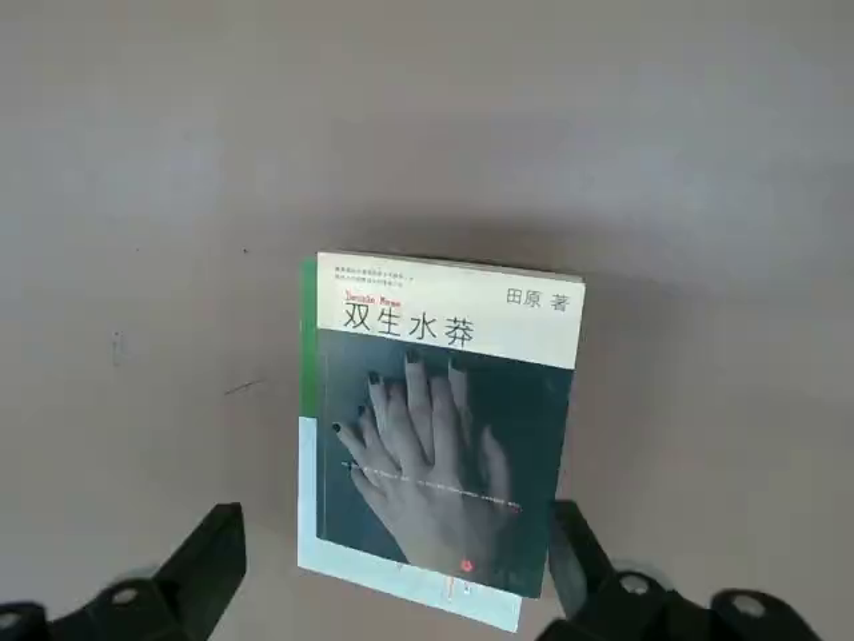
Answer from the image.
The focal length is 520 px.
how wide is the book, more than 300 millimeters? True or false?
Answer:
False
